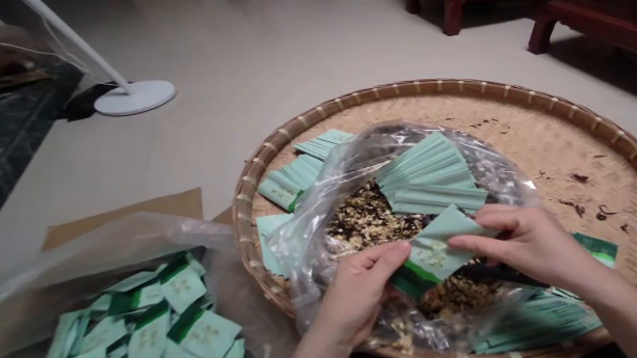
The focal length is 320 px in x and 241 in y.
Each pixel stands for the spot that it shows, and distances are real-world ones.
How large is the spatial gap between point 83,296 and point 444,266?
2.380 ft

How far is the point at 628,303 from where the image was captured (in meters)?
0.20

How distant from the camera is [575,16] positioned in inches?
44.58

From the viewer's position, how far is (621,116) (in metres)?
1.13

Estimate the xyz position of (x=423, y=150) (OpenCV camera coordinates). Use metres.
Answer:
(0.143, -0.051, 0.421)

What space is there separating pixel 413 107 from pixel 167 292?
65.7 centimetres

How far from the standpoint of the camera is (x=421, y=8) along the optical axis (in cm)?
196.3

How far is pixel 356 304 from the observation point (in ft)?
0.96

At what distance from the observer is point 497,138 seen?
1.933ft

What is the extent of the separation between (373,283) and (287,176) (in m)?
0.36

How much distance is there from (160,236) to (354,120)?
452mm

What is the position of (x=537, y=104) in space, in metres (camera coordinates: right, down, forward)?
(0.461, -0.206, 0.580)

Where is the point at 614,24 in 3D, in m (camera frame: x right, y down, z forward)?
(1.210, -0.839, 0.981)

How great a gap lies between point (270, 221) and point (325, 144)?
0.23 meters

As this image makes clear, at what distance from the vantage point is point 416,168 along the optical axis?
0.42m

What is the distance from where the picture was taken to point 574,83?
4.110 ft

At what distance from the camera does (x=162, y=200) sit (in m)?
0.80
